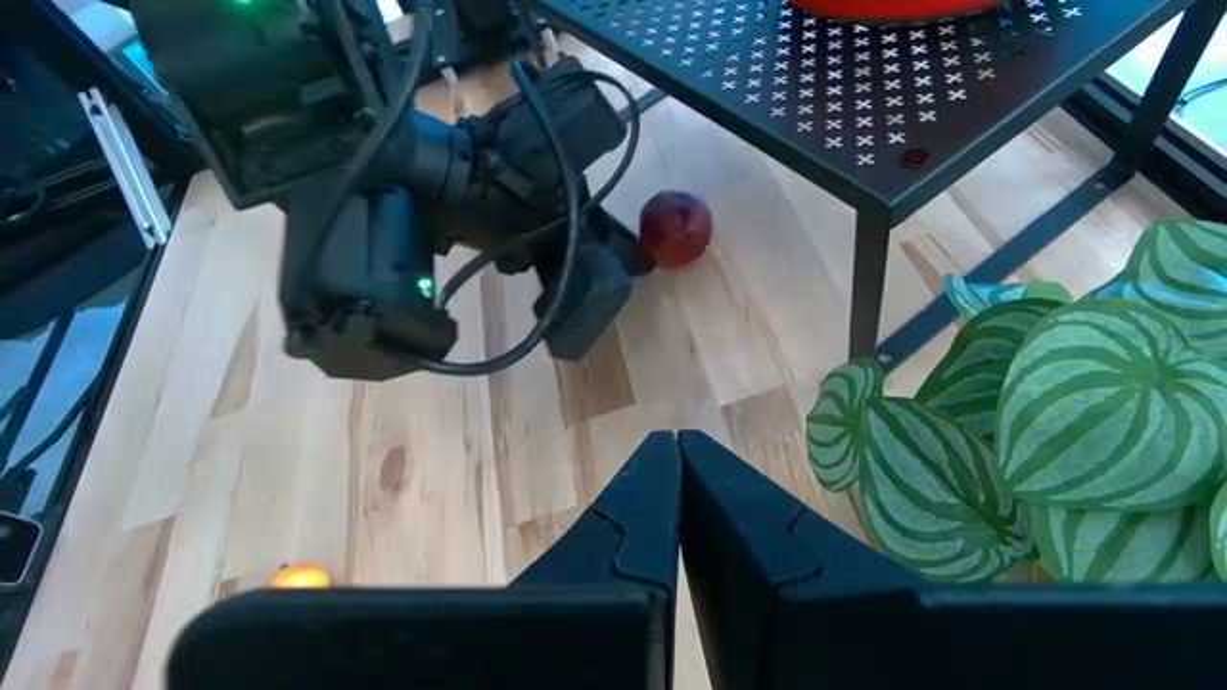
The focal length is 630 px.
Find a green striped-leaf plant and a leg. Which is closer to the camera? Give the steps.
Green striped-leaf plant: pixel (1114, 393), depth ≈ 16.6 cm
Leg: pixel (871, 219), depth ≈ 23.1 cm
Compare the depths: 16.6 < 23.1
Closer to the camera: green striped-leaf plant
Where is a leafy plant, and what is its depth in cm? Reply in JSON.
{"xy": [1049, 457], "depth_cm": 17.4}
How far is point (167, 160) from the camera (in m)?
0.650
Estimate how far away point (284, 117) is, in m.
0.240
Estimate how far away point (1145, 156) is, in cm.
35.3
